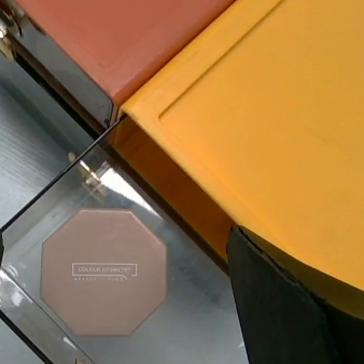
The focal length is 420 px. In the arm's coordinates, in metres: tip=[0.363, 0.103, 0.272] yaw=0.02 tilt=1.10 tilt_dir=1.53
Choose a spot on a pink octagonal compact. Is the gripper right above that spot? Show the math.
Pink octagonal compact: pixel (104, 271)
Where the gripper would land: (103, 248)
Gap right in the picture ≈ 0.001 m
Gap up in the picture ≈ -0.011 m
Picture right, in the arm's axes = (cos(yaw), sin(yaw)) = (cos(0.02), sin(0.02)) = (1.000, 0.020)
Picture up, in the arm's axes = (-sin(yaw), cos(yaw)) = (-0.020, 1.000)
Move = gap right · picture right + gap up · picture up = 0.001 · (1.000, 0.020) + (-0.011) · (-0.020, 1.000) = (0.001, -0.011) m
Goal = tip + move = (0.363, 0.103) + (0.001, -0.011) = (0.364, 0.092) m
Length of the move = √(0.001² + (-0.011)²) = 0.011 m
Lined up (within 0.02 m)? 0.011 < 0.02, so yes
